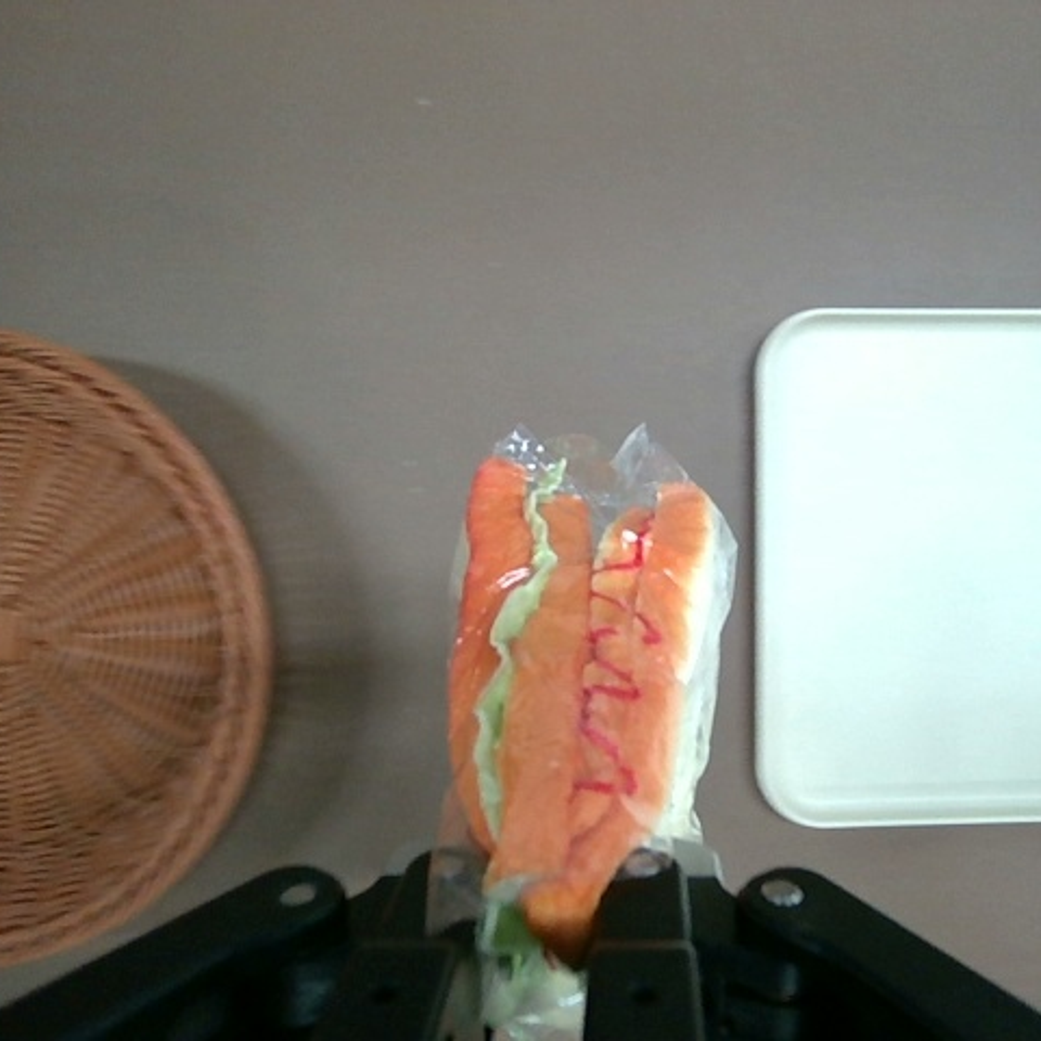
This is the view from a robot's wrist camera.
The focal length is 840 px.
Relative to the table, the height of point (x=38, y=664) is 0.016 meters.
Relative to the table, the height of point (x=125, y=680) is 0.016 meters.
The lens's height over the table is 0.436 meters.
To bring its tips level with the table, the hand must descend 0.274 meters.
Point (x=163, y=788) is 0.021 meters above the table.
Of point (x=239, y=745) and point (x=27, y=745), point (x=239, y=745) is higher.
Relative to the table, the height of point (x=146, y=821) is 0.028 meters.
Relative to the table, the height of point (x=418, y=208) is 0.000 meters.
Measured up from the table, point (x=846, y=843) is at 0.000 meters.
